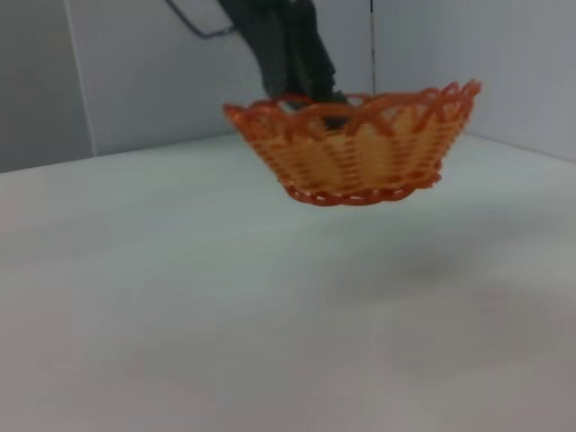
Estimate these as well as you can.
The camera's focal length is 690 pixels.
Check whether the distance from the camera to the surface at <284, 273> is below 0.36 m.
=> no
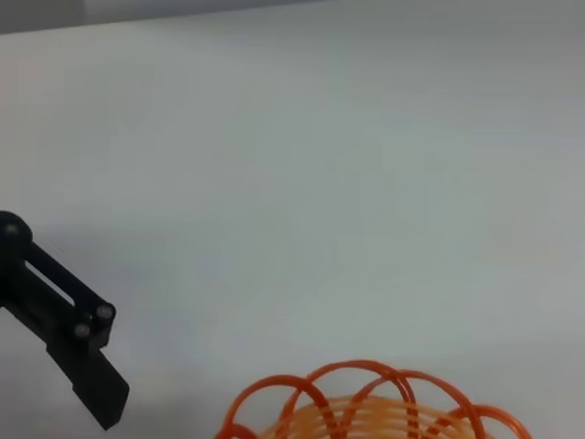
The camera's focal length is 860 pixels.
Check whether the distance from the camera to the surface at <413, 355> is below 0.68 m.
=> yes
